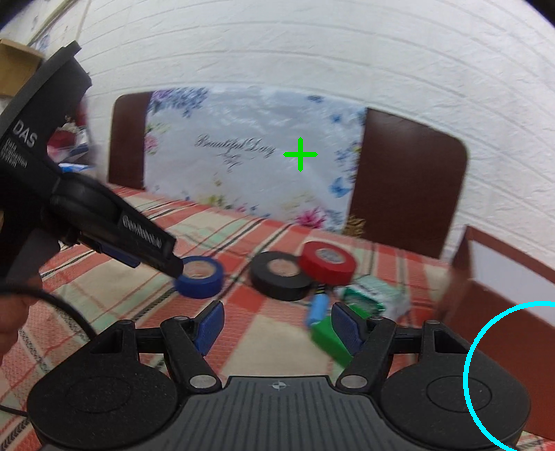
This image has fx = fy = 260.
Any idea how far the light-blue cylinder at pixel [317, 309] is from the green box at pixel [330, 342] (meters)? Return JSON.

{"estimate_m": 0.044}

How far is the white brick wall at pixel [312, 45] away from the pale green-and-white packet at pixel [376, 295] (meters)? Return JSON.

{"estimate_m": 0.452}

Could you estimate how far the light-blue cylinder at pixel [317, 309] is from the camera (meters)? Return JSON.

{"estimate_m": 0.241}

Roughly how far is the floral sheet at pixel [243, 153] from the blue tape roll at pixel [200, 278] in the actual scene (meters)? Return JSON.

{"estimate_m": 0.301}

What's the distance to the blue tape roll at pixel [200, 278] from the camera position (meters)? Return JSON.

{"estimate_m": 0.249}

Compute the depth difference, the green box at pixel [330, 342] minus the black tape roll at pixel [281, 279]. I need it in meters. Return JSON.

{"estimate_m": -0.070}

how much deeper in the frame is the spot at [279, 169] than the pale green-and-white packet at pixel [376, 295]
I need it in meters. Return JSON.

{"estimate_m": 0.204}

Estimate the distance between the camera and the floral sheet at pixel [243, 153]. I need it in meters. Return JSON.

{"estimate_m": 0.465}

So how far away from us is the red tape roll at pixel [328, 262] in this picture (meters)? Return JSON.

{"estimate_m": 0.289}

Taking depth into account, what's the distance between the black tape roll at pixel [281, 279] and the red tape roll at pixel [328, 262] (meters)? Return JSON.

{"estimate_m": 0.059}

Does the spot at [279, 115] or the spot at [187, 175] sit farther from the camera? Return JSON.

{"estimate": "spot at [187, 175]"}

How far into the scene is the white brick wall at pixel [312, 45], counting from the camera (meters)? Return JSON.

{"estimate_m": 0.379}

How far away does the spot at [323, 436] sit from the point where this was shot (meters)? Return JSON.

{"estimate_m": 0.039}

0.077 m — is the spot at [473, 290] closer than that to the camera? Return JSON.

{"estimate": false}

